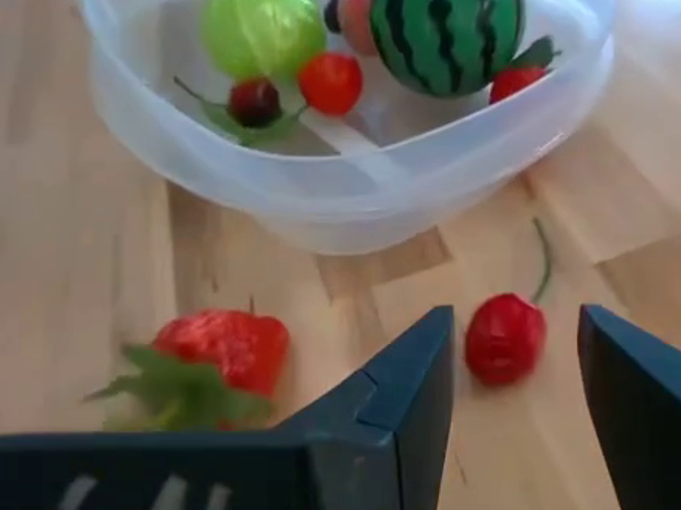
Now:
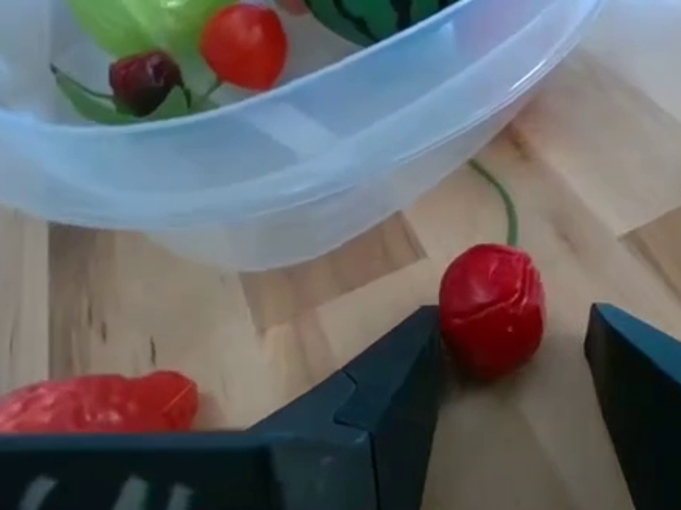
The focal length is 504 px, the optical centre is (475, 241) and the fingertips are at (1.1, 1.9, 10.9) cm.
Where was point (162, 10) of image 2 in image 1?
[275, 50]
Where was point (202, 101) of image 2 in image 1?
[293, 120]
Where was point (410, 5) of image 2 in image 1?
[461, 73]
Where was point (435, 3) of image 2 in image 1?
[480, 75]
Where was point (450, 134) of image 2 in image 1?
[484, 182]
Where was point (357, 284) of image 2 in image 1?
[401, 274]
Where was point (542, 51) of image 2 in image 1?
[559, 130]
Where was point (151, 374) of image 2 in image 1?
[263, 317]
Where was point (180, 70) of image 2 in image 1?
[278, 94]
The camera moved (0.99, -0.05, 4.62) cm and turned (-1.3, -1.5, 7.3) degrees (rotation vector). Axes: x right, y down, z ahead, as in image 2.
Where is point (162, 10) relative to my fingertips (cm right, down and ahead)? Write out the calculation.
In image 1: (275, 50)
Lens distortion: small
Corrected for the turn = (275, 50) rotated by (1.3, 1.5, -7.3) degrees = (265, 65)
Parallax in x = 265 - 162 = 103 px
Pixels from centre = 265 - 475 = -210 px
Depth = (focal length * move right - pixels from centre * move ahead) / parallax = (504 * 0.99 - (-210) * 4.62) / 103 = (498.96 - (-970.2)) / 103 = 1469.16 / 103 = 14.3 cm
Right of the camera ~ -9.0 cm
Down from the camera ~ -6.7 cm
Offset = (right, down, depth) - fingertips = (-9.0, -6.7, 14.3) - (1.1, 1.9, 10.9) = (-10.1, -8.6, 3.4) cm
If I closed now, would that point be between the fingertips? no
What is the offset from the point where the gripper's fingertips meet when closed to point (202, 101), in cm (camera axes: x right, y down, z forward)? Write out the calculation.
In image 1: (293, 120)
Lens distortion: small
Corrected for the turn = (293, 120) rotated by (1.3, 1.5, -7.3) degrees = (292, 132)
Parallax in x = 292 - 202 = 90 px
Pixels from centre = 292 - 475 = -183 px
Depth = (focal length * move right - pixels from centre * move ahead) / parallax = (504 * 0.99 - (-183) * 4.62) / 90 = (498.96 - (-845.46)) / 90 = 1344.42 / 90 = 14.9 cm
Right of the camera = (x - centre x) * depth / focal length = (202 - 475) * 14.9 / 504 = -8.1 cm
Down from the camera = (y - centre y) * depth / focal length = (101 - 241) * 14.9 / 504 = -4.1 cm
Offset = (right, down, depth) - fingertips = (-8.1, -4.1, 14.9) - (1.1, 1.9, 10.9) = (-9.2, -6.0, 4.0) cm
If I closed now, would that point be between the fingertips? no
